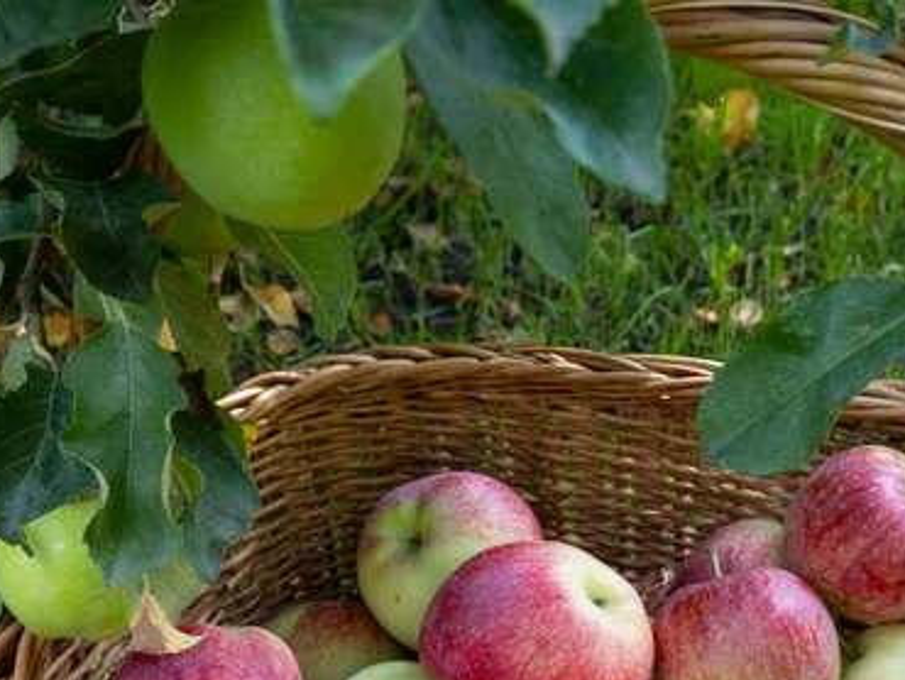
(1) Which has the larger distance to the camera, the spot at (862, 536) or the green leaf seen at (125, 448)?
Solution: As for the spot at (862, 536) and the green leaf seen at (125, 448), the farther away is the spot at (862, 536).
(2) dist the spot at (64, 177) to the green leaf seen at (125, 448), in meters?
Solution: The distance of the spot at (64, 177) from the green leaf seen at (125, 448) is about 0.078 metres.
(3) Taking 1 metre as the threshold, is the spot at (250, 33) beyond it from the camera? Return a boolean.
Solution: False
